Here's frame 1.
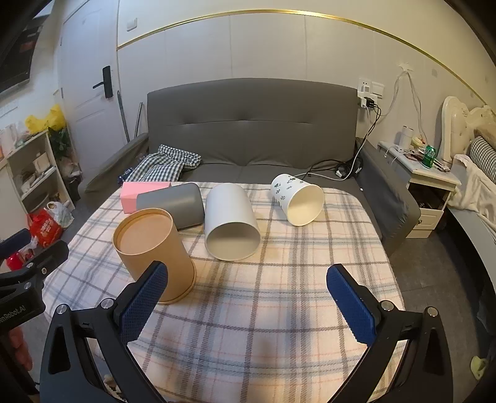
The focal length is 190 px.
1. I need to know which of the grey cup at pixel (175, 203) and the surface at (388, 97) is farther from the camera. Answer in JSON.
{"answer": "surface at (388, 97)"}
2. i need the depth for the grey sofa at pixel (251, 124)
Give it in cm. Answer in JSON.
{"answer_cm": 86.9}
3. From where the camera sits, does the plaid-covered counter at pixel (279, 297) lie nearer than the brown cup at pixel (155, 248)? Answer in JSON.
{"answer": false}
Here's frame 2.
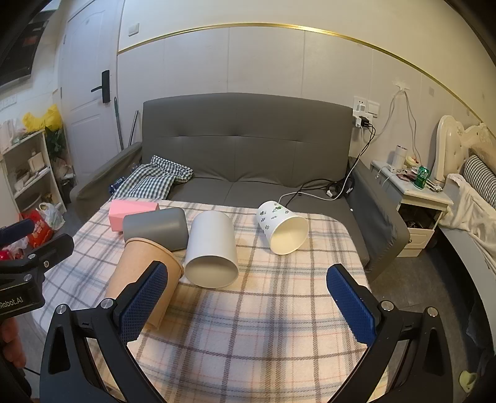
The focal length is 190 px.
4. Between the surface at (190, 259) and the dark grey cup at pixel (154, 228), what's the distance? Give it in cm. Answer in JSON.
{"answer_cm": 8.8}
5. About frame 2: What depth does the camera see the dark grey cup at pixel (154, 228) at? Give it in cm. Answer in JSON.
{"answer_cm": 26.1}
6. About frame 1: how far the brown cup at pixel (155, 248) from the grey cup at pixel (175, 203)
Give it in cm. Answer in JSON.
{"answer_cm": 11.7}
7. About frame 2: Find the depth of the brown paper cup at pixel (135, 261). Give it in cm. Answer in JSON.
{"answer_cm": 17.9}
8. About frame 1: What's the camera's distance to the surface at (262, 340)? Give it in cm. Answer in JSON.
{"answer_cm": 16.4}
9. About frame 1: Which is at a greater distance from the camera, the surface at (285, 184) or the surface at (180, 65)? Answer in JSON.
{"answer": "surface at (180, 65)"}
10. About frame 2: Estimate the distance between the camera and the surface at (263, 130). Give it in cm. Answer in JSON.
{"answer_cm": 86.0}
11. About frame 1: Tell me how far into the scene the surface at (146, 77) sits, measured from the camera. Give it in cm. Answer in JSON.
{"answer_cm": 85.5}
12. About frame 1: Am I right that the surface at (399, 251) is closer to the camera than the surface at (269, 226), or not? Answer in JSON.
{"answer": false}
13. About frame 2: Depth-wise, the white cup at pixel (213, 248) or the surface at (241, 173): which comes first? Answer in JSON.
{"answer": "white cup at pixel (213, 248)"}
